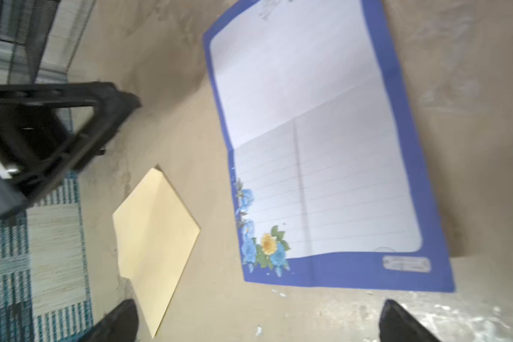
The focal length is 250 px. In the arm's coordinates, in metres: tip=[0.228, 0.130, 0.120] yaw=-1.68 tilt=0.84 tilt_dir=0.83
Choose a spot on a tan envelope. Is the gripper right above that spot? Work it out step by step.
Tan envelope: at (155, 239)
Where the gripper would land: (366, 251)
Gap right in the picture ≈ -0.318 m
Gap up in the picture ≈ -0.045 m (measured in the arm's xy plane; from this camera angle, the point appears above the landing spot)
Picture right, in the arm's axes = (cos(yaw), sin(yaw)) = (cos(-1.68), sin(-1.68)) = (-0.109, -0.994)
Picture up, in the arm's axes = (-sin(yaw), cos(yaw)) = (0.994, -0.109)
Move = gap right · picture right + gap up · picture up = -0.318 · (-0.109, -0.994) + (-0.045) · (0.994, -0.109) = (-0.010, 0.321) m
New position = tip + move = (0.228, 0.130) + (-0.010, 0.321) = (0.218, 0.451) m
Distance to move = √((-0.010)² + 0.321²) = 0.321 m
Lined up (within 0.02 m)? 0.321 ≥ 0.02, so no
